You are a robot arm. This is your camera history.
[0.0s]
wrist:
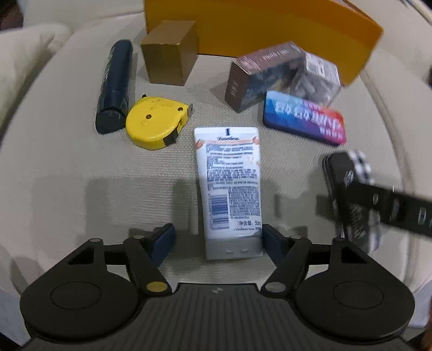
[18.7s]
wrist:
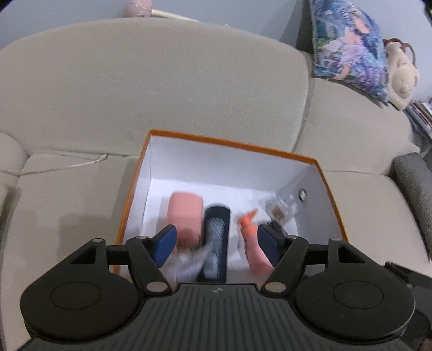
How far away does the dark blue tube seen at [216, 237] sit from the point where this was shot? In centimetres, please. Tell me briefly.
Approximately 27.1 cm.

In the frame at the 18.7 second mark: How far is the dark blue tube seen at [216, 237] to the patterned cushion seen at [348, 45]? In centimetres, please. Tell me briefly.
Straight line: 56.4 cm.

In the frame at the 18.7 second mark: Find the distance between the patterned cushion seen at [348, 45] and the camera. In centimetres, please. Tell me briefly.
The depth is 35.2 cm.

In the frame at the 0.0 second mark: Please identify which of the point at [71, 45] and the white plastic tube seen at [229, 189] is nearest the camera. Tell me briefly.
That would be the white plastic tube seen at [229, 189].

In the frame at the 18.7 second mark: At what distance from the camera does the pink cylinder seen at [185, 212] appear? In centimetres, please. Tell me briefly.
Estimated at 28.7 cm.

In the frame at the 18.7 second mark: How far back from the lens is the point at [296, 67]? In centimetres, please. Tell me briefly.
40.1 cm or so.

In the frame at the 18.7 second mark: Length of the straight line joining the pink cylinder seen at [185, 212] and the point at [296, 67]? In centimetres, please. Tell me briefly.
They're about 41.5 cm apart.

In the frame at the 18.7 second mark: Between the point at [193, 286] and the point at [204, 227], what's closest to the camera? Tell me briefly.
It looks like the point at [193, 286] is nearer.

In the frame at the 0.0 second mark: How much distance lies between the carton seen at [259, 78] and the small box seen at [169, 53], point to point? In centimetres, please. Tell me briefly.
Just about 9.6 cm.

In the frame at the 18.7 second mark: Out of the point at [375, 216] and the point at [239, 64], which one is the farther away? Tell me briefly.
I think the point at [375, 216].

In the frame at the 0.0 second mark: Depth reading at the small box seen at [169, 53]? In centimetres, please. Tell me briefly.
Its depth is about 17.4 cm.

